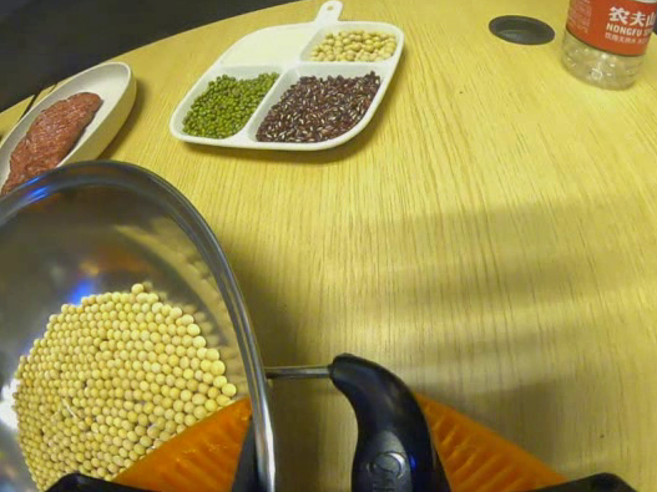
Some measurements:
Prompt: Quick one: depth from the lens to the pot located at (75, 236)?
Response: 19.5 cm

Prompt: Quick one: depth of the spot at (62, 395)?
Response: 18.0 cm

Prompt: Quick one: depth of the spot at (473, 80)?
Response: 23.5 cm

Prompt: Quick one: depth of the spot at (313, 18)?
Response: 34.1 cm

